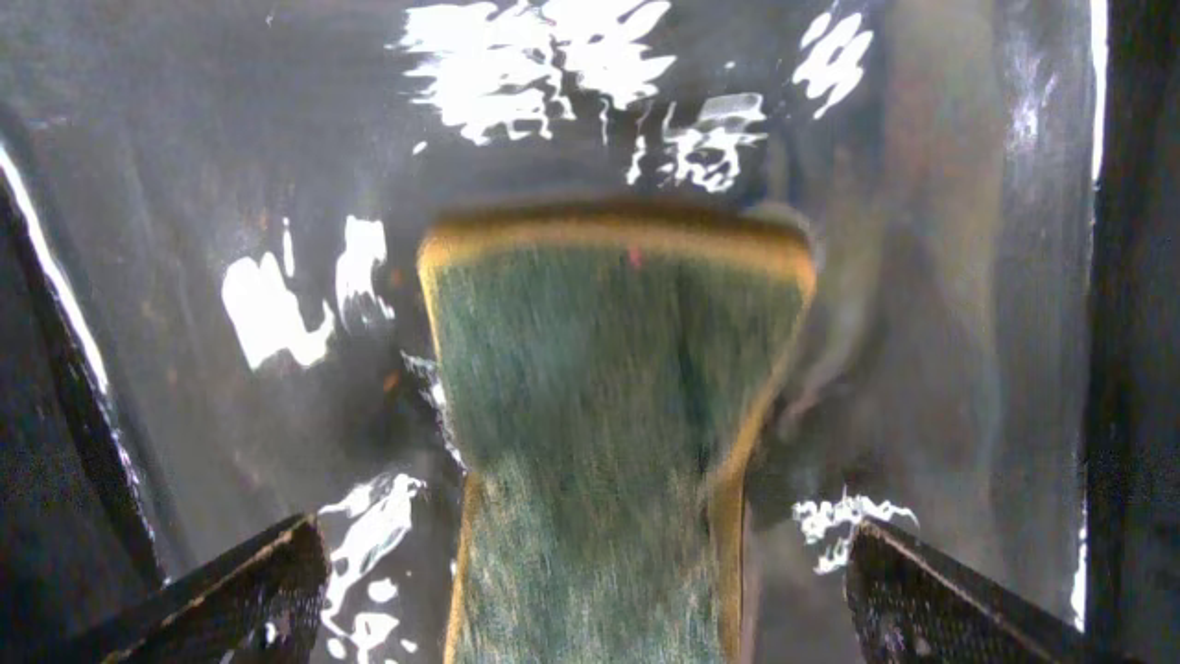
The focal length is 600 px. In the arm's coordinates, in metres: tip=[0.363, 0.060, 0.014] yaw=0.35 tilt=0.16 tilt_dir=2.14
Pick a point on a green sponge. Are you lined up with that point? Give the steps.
Green sponge: pixel (616, 310)
Spot straight below the gripper: (583, 545)
Error right in the picture ~ 0.006 m
Error up in the picture ~ 0.038 m
Picture right, in the arm's axes = (cos(yaw), sin(yaw)) = (cos(0.35), sin(0.35)) = (0.939, 0.343)
Picture up, in the arm's axes = (-sin(yaw), cos(yaw)) = (-0.343, 0.939)
Move = error right * picture right + error up * picture up = 0.006 * (0.939, 0.343) + 0.038 * (-0.343, 0.939) = (-0.007, 0.038) m
Goal = tip + move = (0.363, 0.060) + (-0.007, 0.038) = (0.356, 0.098) m
Length of the move = sqrt((-0.007)**2 + 0.038**2) = 0.039 m
Lined up (within 0.02 m)? 0.039 >= 0.02, so no
